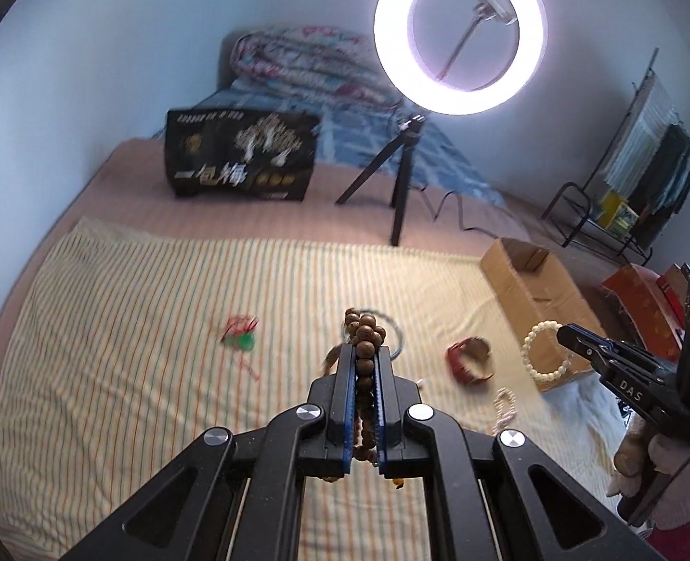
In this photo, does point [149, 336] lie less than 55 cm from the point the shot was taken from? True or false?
true

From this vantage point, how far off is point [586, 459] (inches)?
10.0 in

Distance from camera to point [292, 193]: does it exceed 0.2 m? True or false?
true

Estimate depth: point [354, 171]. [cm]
60.2 cm

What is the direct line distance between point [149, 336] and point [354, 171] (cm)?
50.3 cm

